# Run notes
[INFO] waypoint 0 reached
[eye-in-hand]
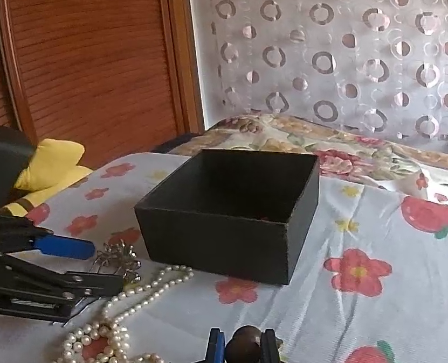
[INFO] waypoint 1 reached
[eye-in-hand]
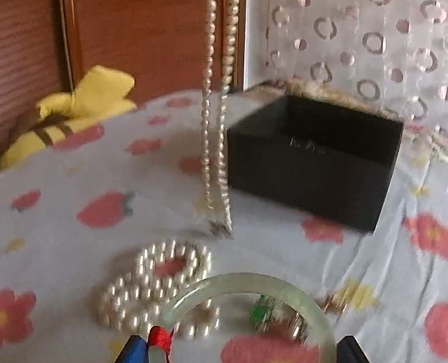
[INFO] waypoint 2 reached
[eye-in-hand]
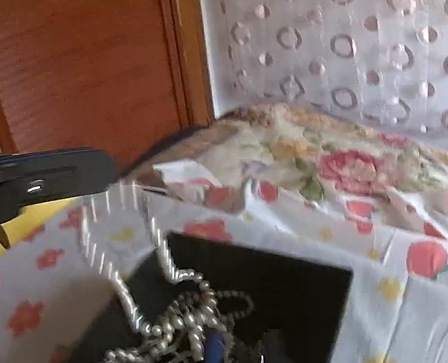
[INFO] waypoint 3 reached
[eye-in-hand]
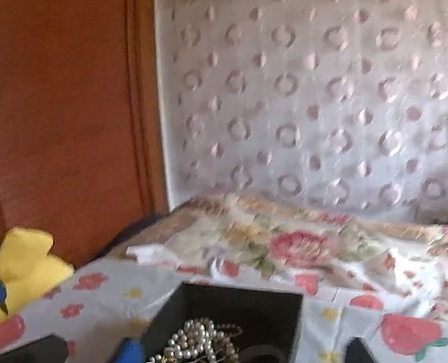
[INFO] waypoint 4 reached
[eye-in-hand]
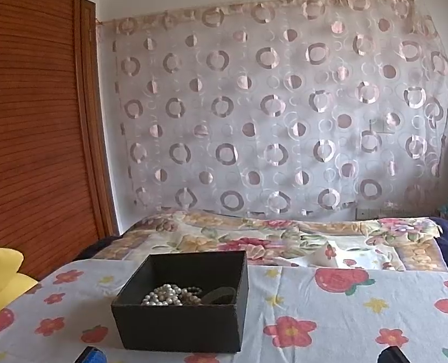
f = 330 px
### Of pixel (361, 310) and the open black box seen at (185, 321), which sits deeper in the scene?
pixel (361, 310)

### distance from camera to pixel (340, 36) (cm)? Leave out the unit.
190.4

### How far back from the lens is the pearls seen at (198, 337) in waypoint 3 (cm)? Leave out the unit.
28.8

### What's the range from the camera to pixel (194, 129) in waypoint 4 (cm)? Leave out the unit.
224.4

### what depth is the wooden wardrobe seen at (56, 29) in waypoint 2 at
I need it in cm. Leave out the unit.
77.1

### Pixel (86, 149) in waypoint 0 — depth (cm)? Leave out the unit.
103.8

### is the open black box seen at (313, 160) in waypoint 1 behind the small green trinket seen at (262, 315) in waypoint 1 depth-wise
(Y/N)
Y

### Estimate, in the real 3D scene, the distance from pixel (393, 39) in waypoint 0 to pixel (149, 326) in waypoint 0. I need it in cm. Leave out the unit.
200.4

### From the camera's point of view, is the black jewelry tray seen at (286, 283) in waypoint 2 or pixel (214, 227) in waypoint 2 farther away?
pixel (214, 227) in waypoint 2

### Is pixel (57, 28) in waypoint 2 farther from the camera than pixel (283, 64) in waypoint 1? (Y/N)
N

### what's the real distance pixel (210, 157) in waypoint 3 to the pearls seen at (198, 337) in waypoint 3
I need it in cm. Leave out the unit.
205.7

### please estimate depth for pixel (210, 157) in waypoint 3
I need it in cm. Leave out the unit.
232.0

